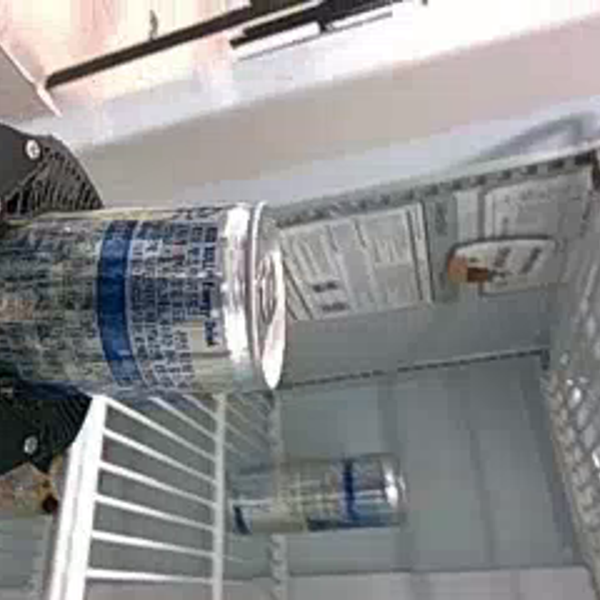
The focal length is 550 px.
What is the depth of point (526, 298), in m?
0.44
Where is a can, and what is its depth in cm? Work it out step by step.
Location: (98, 301)
Opposite edges: (51, 216), (51, 381)
Size in pixels = 381 − 216 = 165 px
Actual size ≈ 4.5 cm
Depth = focal length × actual size ÷ size in pixels = 550 × 4.5 ÷ 165 = 15.0 cm
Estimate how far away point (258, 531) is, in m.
0.40
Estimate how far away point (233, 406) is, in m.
0.47
